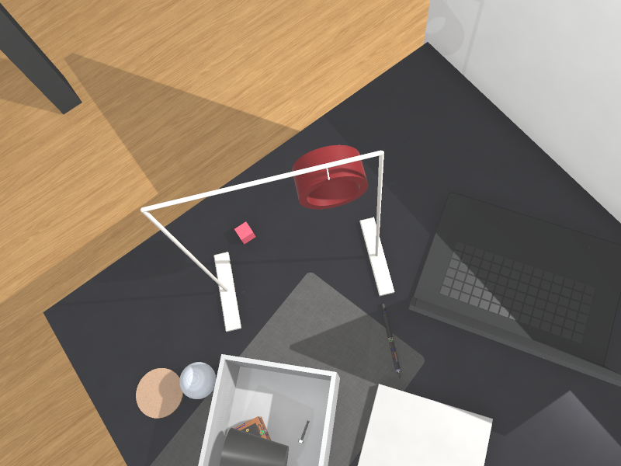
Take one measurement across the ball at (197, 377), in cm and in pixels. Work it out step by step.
Real size ~ 6.4 cm
Edges: (197, 362), (197, 398)
Apparent size = 398 - 362 = 36 px
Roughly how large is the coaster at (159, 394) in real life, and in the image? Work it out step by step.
Real size ~ 9.0 cm
Edges: (159, 368), (159, 417)
Apparent size = 417 - 368 = 49 px
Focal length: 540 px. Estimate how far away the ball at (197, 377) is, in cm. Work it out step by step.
Depth = focal length * real size / apparent size = 540 * 6.4 / 36 = 96.0 cm
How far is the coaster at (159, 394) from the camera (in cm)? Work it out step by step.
Depth = focal length * real size / apparent size = 540 * 9.0 / 49 = 99.2 cm
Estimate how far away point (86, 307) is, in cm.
111.3
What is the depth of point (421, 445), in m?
0.944
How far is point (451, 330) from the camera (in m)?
1.025
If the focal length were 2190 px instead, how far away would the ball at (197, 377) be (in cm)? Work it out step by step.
Depth = focal length * real size / apparent size = 2190 * 6.4 / 36 = 389.3 cm
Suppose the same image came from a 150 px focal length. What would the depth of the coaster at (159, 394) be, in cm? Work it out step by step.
Depth = focal length * real size / apparent size = 150 * 9.0 / 49 = 27.6 cm
